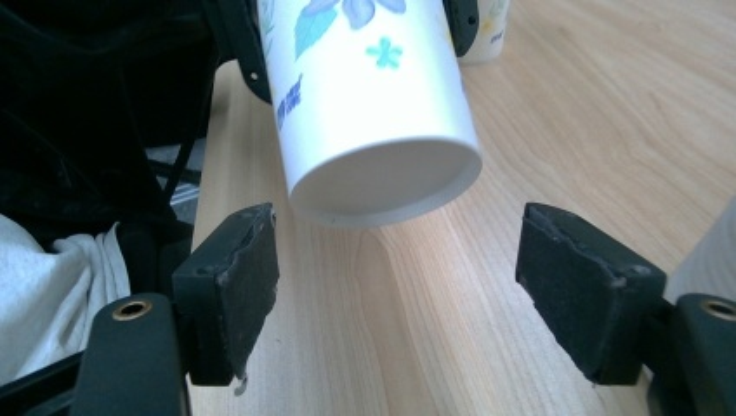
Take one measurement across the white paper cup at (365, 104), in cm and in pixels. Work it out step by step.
Real span ≈ 4.8 cm
Edges: (277, 120), (460, 88)
Apparent span = √((460 - 277)² + (120 - 88)²) = 186 px
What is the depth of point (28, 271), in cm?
23.5
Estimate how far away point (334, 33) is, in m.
0.092
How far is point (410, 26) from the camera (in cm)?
9.3
